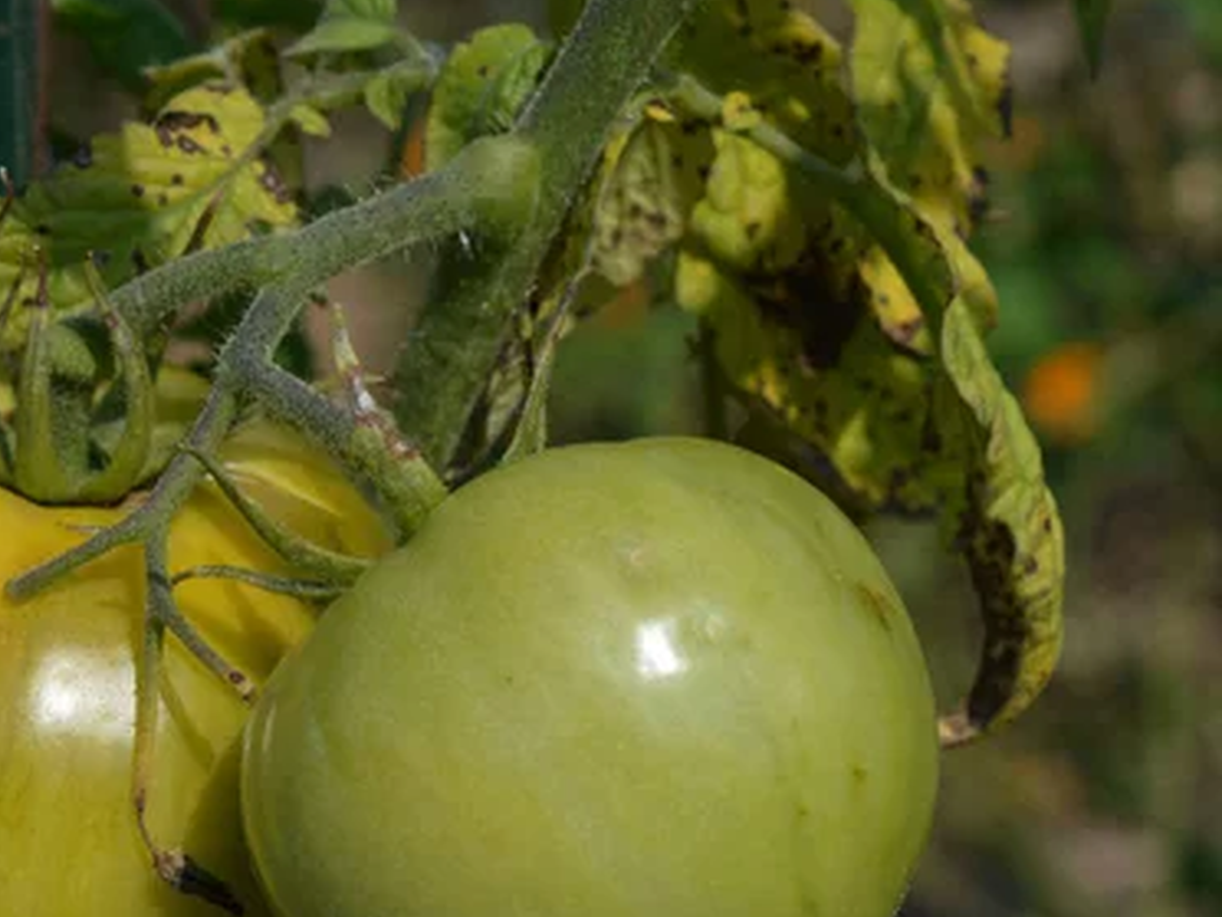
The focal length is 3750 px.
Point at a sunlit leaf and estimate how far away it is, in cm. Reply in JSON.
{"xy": [110, 215], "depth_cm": 45.2}
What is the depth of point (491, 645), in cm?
38.4
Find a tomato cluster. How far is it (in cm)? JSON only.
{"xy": [382, 787], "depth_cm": 38.5}
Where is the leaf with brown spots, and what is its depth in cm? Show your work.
Location: (882, 386)
Edge pixels: (724, 103), (1052, 662)
Apparent size = √((1052 − 724)² + (662 − 103)²) = 648 px
Real size ≈ 8.1 cm
Depth = focal length × real size / apparent size = 3750 × 8.1 / 648 = 46.9 cm
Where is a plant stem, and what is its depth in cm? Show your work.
Location: (339, 238)
Edge pixels: (116, 310), (530, 175)
Apparent size = √((530 − 116)² + (310 − 175)²) = 435 px
Real size ≈ 4.9 cm
Depth = focal length × real size / apparent size = 3750 × 4.9 / 435 = 42.2 cm
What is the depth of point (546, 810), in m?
0.381
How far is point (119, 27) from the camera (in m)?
0.533
